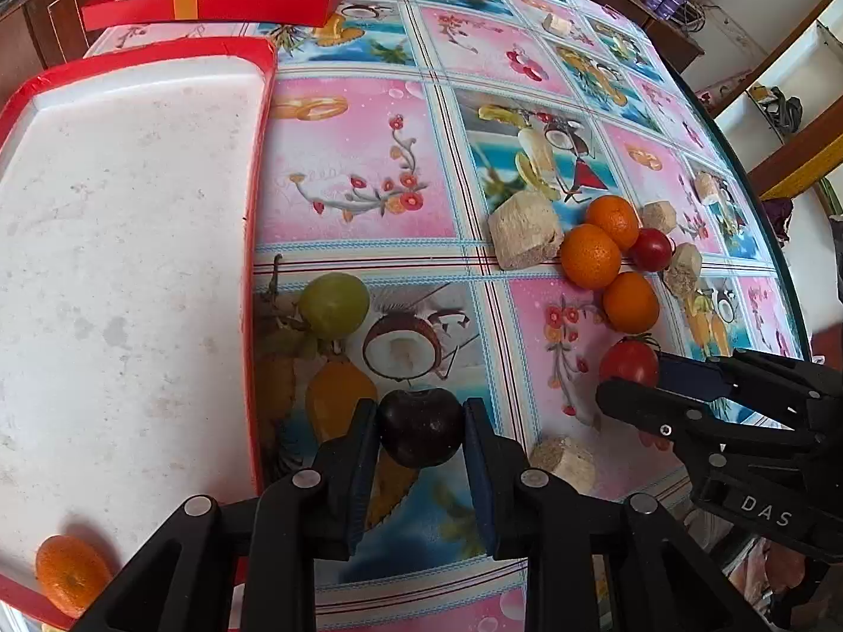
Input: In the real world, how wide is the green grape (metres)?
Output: 0.029 m
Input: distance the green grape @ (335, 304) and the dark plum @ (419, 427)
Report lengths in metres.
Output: 0.056 m
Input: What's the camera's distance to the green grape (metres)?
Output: 0.134 m
